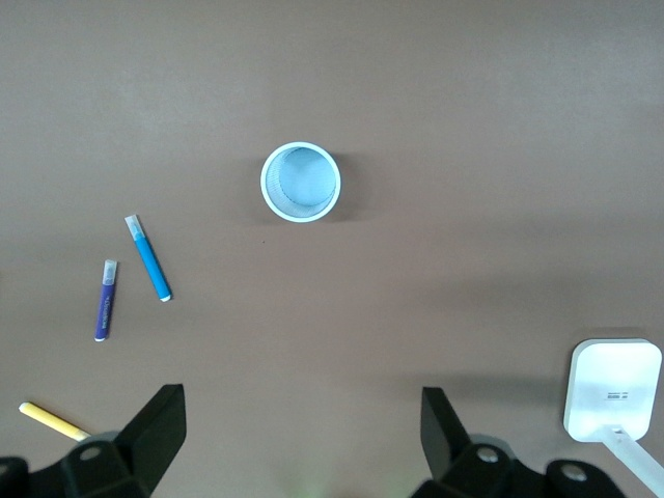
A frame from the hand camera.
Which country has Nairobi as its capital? Kenya
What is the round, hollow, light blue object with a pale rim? A cup
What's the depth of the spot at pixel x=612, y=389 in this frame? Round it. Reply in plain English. Depth: 58 cm.
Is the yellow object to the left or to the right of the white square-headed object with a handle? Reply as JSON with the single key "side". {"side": "left"}
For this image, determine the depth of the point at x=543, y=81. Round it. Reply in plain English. It's 50 cm away.
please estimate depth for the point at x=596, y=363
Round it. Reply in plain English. Looks like 57 cm.
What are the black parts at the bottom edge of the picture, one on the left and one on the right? They are the fingers of the gripper.
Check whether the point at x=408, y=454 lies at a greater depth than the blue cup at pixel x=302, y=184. Yes
